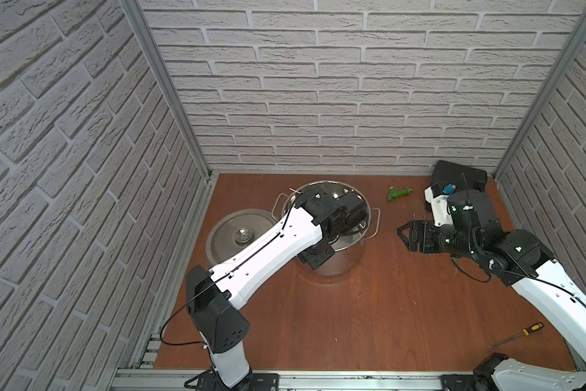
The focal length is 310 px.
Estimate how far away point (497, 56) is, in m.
0.906
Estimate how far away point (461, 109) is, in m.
1.047
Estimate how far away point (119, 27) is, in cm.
77.2
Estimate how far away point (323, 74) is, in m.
0.951
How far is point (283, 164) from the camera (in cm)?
124.5
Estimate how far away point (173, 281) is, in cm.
96.8
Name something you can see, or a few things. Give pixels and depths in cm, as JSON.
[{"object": "green plastic tap", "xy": [393, 193], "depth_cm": 115.5}]
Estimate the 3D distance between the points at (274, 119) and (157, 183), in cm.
42.9
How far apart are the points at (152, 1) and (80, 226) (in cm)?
59.7
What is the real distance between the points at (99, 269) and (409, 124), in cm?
99.5
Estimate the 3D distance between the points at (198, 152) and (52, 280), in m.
0.669
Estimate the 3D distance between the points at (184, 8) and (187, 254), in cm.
72.1
